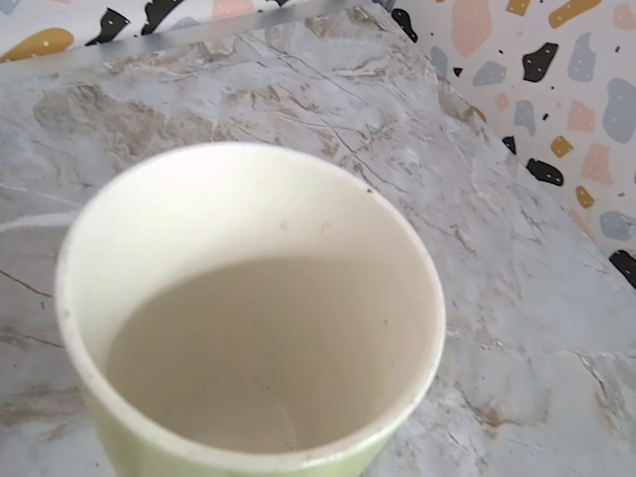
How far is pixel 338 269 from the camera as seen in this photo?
0.134m

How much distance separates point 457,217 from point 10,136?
360mm

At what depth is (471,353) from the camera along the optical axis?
0.372 meters

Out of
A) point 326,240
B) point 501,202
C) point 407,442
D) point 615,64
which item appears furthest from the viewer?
point 615,64

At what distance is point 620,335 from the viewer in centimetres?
46.4

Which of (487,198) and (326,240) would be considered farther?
(487,198)

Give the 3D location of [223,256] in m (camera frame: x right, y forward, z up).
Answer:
(-0.027, 0.135, -0.006)

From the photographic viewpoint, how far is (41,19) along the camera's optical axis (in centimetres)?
36.1

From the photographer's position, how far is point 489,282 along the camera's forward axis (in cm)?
42.5

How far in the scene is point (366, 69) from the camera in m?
0.518

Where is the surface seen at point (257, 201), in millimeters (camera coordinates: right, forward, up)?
(-17, 131, 9)

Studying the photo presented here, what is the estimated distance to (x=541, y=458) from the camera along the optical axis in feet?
1.137

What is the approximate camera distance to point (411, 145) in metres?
0.481

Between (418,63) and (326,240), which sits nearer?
(326,240)

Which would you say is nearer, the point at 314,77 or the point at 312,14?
the point at 314,77

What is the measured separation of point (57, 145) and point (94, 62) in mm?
93

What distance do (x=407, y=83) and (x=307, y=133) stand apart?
16.7 cm

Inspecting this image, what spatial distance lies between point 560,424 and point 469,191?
0.699 feet

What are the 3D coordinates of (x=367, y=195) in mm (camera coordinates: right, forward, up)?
(12, 125, 9)

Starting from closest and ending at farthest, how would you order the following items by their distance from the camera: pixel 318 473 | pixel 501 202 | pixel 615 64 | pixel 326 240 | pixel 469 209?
pixel 318 473, pixel 326 240, pixel 469 209, pixel 501 202, pixel 615 64

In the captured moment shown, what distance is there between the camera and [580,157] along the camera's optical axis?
0.584 m

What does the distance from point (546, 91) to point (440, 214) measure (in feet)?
0.801

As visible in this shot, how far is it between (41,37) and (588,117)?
0.545 metres
